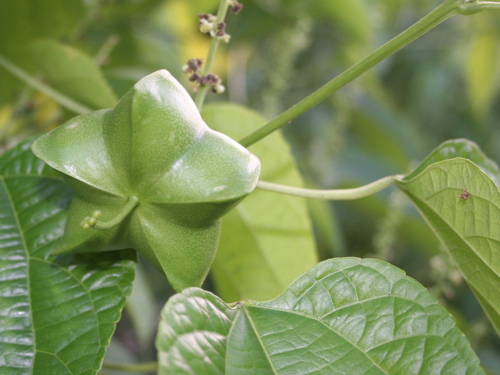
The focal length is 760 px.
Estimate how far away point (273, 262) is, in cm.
22.1
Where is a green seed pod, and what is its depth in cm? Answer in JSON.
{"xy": [150, 180], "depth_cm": 14.6}
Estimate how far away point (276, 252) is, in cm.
22.2
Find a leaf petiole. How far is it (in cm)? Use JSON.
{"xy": [332, 192], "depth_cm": 17.5}
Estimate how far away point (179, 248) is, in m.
0.15
